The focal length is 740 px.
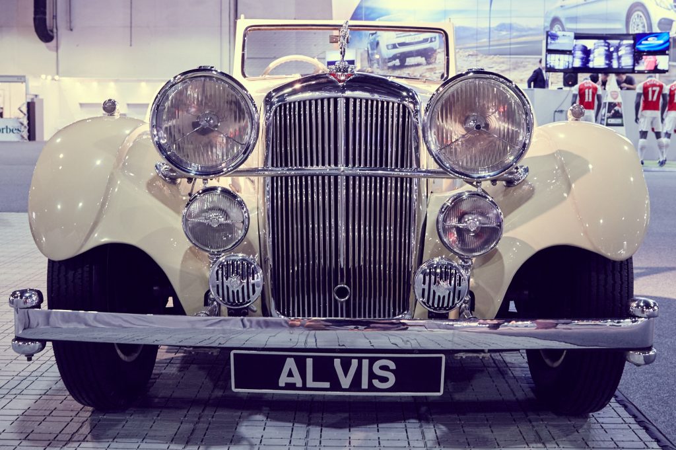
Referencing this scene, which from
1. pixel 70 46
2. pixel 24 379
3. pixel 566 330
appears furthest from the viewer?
pixel 70 46

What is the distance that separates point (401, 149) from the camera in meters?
2.17

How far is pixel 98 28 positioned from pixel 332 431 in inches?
673

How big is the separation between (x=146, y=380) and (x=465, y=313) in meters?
1.18

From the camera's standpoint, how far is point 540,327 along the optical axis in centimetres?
197

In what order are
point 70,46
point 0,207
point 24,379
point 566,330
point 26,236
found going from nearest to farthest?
point 566,330
point 24,379
point 26,236
point 0,207
point 70,46

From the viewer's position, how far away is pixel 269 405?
2461 mm

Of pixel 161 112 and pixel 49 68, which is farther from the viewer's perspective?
pixel 49 68

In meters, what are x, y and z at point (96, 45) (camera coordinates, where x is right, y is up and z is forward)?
(-5.80, 4.30, 17.67)

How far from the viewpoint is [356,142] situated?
213cm

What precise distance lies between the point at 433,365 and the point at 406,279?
0.28 m

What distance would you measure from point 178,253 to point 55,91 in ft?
57.4

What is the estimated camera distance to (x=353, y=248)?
2143mm

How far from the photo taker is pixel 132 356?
8.11 feet

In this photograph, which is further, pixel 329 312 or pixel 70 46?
pixel 70 46

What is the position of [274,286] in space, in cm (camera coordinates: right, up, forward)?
(-18, -18, 216)

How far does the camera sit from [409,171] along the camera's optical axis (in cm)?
208

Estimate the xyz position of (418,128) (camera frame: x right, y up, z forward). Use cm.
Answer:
(24, 29, 218)

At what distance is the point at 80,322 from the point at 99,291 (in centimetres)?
21

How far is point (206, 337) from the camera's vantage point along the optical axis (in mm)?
1932

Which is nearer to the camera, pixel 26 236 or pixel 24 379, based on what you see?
pixel 24 379

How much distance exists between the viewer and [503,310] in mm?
2451

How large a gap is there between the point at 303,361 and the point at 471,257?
553mm
